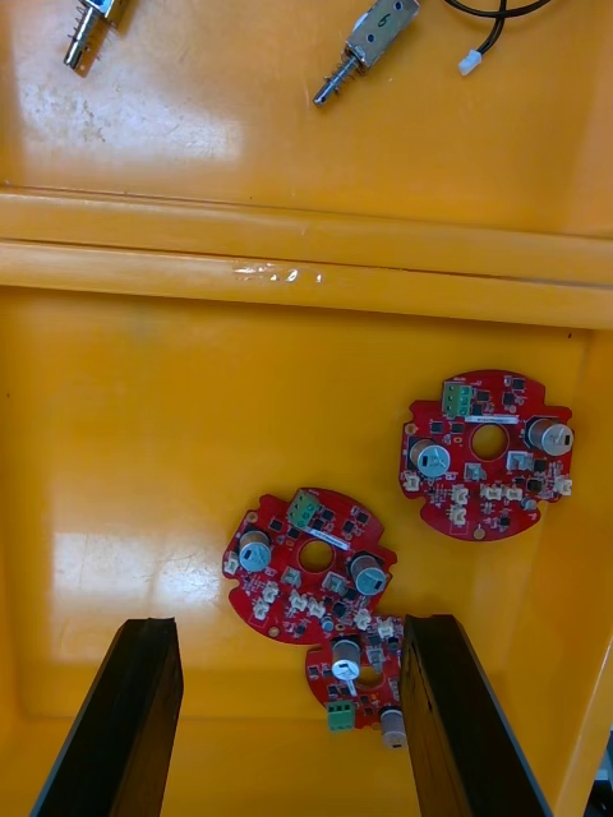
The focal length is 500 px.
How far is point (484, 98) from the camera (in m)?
0.219
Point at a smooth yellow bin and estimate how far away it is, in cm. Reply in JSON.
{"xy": [188, 285], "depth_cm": 17.5}
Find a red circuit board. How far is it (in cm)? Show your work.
Position in the image: (505, 494)
Edge pixels: (401, 455), (571, 455)
Apparent size = 571 - 401 = 170 px
True size ≈ 9.1 cm
Depth = focal length · true size / apparent size = 500 · 9.1 / 170 = 26.8 cm
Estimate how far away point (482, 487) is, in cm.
26.1
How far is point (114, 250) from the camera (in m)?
0.171
